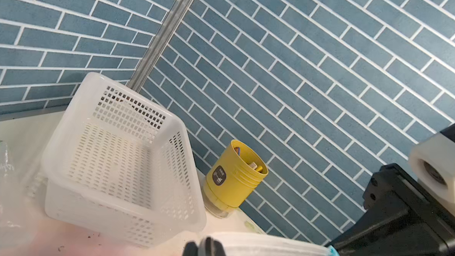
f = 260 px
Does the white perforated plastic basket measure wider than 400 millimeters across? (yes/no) no
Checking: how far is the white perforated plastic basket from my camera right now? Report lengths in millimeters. 563
